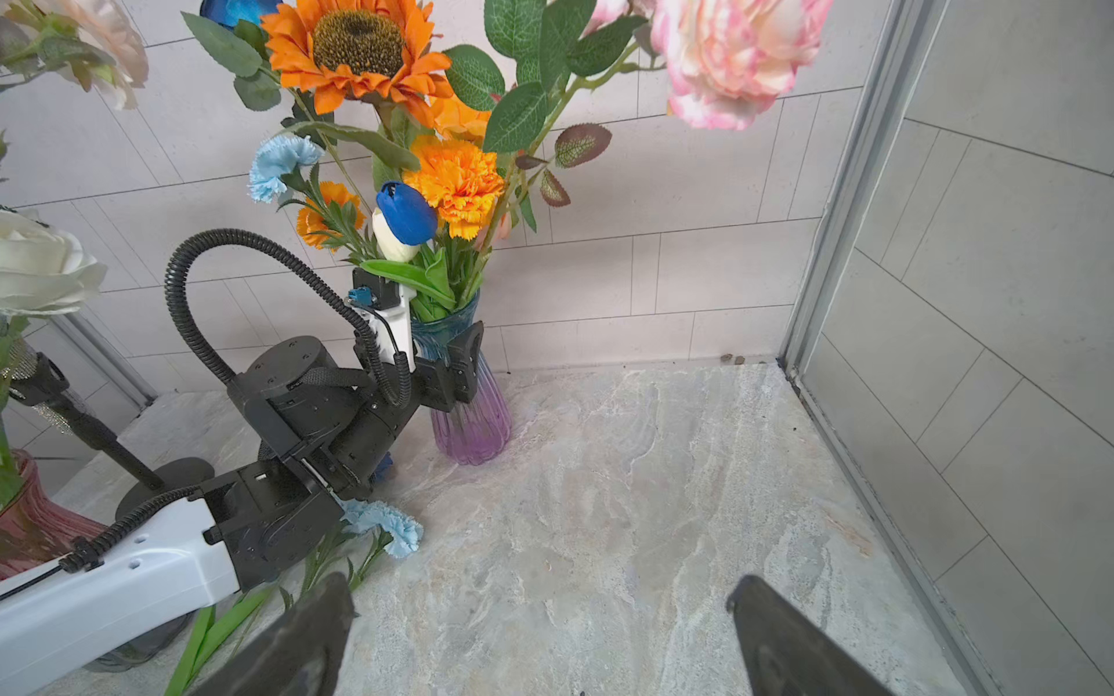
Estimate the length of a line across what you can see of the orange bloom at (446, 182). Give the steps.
Physical size ≈ 6.4 cm
Opposite edges: (419, 171), (496, 205)
Size in the image = √((496 − 419)² + (205 − 171)²) = 84 px
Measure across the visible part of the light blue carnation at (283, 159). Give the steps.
Physical size ≈ 5.5 cm
Opposite edges: (251, 193), (304, 137)
Size in the image = √((304 − 251)² + (193 − 137)²) = 77 px
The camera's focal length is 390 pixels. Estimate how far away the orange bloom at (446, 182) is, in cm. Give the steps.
Distance = focal length × physical size ÷ size in the image = 390 × 6.4 ÷ 84 = 29.7 cm
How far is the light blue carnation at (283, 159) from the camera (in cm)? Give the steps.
Distance = focal length × physical size ÷ size in the image = 390 × 5.5 ÷ 77 = 27.9 cm
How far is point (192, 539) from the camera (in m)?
0.261
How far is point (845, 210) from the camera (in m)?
0.470
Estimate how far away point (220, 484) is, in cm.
30.7
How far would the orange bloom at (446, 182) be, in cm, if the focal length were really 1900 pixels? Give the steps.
Distance = focal length × physical size ÷ size in the image = 1900 × 6.4 ÷ 84 = 144.8 cm
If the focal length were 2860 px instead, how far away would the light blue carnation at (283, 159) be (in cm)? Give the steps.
Distance = focal length × physical size ÷ size in the image = 2860 × 5.5 ÷ 77 = 204.3 cm
